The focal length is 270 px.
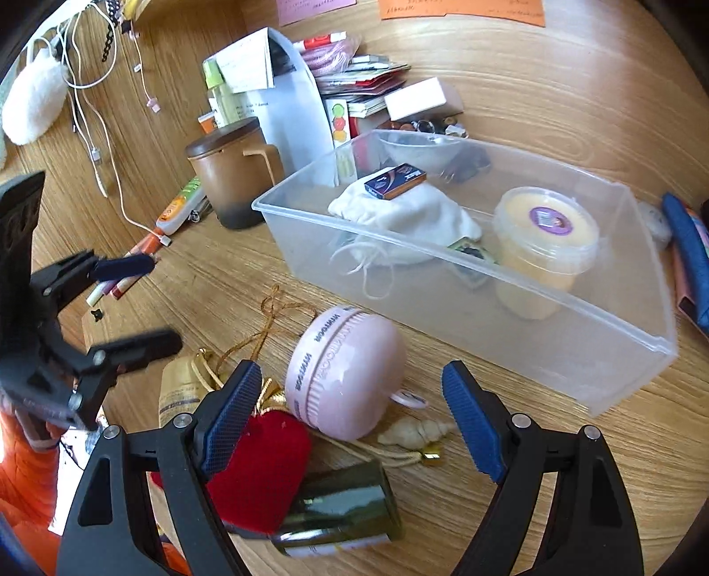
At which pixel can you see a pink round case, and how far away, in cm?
[350,377], 10.0 cm

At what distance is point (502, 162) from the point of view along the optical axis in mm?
188

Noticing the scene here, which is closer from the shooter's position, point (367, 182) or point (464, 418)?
point (464, 418)

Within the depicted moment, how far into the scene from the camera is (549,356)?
108mm

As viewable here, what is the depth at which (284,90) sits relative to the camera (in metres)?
0.253

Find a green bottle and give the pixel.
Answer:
(337, 510)

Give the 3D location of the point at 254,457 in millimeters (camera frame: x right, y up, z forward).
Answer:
(-40, -69, 96)

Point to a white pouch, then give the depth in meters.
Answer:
[408, 217], 0.191 meters

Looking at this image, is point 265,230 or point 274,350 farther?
point 265,230

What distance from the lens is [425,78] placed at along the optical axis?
0.867 ft

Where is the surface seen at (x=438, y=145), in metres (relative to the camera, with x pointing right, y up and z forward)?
(0.081, 0.138, 0.215)

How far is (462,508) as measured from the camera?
0.318 ft

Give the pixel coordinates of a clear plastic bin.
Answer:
(488, 310)

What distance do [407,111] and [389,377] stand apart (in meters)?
0.283

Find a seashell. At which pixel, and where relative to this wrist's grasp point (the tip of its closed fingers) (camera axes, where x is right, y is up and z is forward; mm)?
(417, 432), offset (32, -31, -9)

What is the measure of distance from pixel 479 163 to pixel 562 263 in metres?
0.140

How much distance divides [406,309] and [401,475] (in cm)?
9.6

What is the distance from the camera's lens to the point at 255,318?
0.206 metres

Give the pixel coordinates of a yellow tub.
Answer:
(545, 239)

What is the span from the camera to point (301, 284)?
22.1 centimetres

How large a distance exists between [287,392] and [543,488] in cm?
14.3

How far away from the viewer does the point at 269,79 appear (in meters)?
0.197

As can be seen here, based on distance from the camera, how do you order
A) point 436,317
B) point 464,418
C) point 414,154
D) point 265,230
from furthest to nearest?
point 265,230, point 414,154, point 436,317, point 464,418
